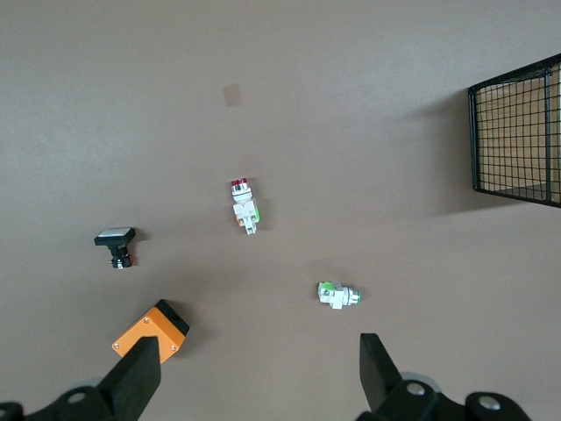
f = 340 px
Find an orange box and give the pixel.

(152, 329)

